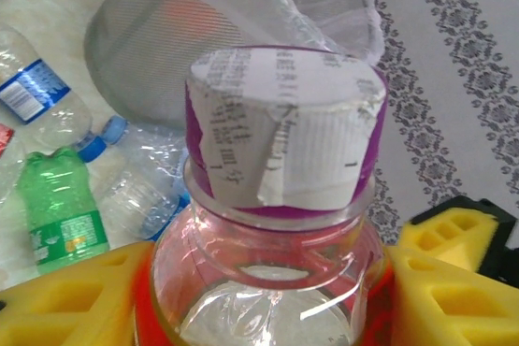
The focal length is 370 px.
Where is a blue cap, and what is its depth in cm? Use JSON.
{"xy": [113, 131], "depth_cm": 41.2}
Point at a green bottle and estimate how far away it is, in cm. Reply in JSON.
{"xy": [67, 232], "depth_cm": 31.9}
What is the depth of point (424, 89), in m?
0.676
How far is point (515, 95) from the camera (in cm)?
58.9
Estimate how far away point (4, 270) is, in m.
0.324
